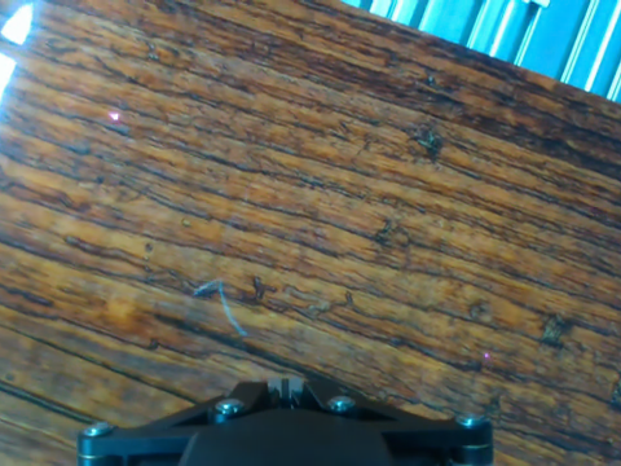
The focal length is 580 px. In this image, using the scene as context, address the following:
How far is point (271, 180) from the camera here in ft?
1.444

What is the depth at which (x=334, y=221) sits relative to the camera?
44.6 cm

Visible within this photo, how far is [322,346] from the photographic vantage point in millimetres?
451

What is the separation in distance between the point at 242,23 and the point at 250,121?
2.80 inches

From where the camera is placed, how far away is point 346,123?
1.451ft

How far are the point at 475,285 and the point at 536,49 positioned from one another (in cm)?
18.7

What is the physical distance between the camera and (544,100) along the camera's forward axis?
45.4 cm

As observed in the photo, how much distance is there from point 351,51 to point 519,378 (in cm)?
28.6

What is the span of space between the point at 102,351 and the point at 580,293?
1.217 ft

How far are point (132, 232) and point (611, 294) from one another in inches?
14.73

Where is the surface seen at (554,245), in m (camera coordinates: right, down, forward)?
(0.190, 0.010, 0.462)

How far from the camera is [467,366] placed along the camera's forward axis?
46.2 cm

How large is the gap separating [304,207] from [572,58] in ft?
0.776

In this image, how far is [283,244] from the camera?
444mm

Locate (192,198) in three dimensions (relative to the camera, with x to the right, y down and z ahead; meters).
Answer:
(-0.089, -0.026, 0.436)

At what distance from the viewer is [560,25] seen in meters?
0.454

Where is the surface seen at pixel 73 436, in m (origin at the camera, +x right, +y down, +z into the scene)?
(-0.179, 0.153, 0.439)

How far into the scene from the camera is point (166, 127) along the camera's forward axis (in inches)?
16.96
